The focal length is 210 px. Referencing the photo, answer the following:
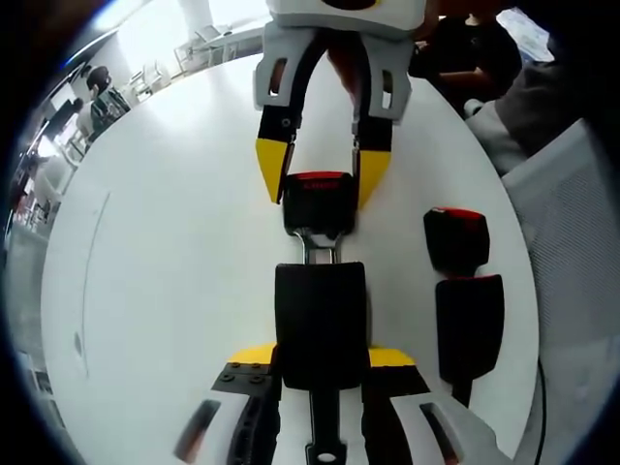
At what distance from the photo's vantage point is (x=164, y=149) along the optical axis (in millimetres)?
193

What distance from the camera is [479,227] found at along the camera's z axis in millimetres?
116

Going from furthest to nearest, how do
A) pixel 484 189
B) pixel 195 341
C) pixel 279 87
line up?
pixel 484 189 > pixel 195 341 > pixel 279 87

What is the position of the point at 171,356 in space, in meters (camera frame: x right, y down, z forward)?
(-0.119, 0.089, 0.116)

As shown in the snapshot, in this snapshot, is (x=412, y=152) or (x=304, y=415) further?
(x=412, y=152)

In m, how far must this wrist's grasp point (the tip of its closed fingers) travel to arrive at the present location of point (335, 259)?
0.056

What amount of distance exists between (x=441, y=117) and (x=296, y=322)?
30.0 cm

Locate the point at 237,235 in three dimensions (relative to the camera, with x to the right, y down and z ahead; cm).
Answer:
(-6.2, -0.8, 14.9)

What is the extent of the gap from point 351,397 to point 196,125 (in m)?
0.336

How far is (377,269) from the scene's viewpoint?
13.9cm

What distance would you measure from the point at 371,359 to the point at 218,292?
0.369 feet

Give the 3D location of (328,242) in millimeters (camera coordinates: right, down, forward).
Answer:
(7, -2, 136)

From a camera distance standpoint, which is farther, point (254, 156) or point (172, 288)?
point (254, 156)

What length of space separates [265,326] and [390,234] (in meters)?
0.111

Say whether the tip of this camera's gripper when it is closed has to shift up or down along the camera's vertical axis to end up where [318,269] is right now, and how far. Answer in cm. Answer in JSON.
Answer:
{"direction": "up", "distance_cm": 4.6}

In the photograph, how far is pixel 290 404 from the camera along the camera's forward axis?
0.357 ft

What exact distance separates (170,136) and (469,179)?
0.383 m

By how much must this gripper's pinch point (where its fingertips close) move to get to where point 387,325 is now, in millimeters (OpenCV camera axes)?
(43, -5, 11)

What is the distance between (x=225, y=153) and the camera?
0.590 feet

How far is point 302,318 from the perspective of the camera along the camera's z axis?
10.0 centimetres

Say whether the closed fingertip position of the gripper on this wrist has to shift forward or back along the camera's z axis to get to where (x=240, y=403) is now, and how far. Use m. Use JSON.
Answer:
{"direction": "back", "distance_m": 0.066}

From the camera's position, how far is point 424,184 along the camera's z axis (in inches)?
6.44

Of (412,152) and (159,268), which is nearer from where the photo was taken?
(159,268)

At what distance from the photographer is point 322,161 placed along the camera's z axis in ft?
0.563

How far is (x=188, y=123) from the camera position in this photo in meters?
0.208

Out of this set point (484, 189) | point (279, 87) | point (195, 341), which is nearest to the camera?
point (279, 87)

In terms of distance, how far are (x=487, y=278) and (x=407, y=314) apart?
63 mm
